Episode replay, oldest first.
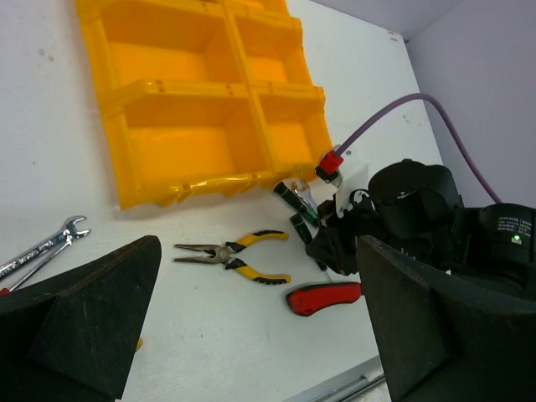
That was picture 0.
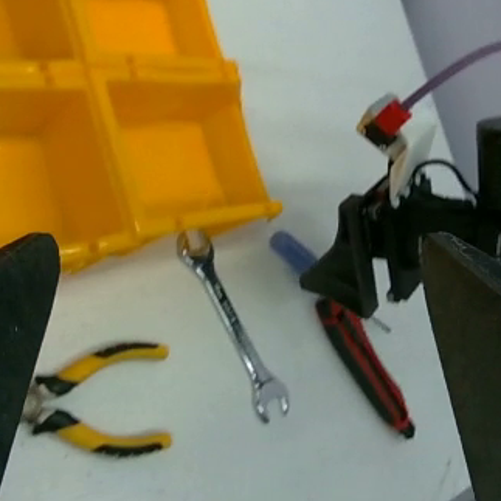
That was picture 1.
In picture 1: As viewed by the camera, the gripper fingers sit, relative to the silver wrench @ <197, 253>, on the right.
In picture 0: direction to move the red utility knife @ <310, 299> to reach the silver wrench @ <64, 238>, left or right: left
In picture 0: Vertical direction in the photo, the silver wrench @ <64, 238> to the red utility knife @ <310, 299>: down.
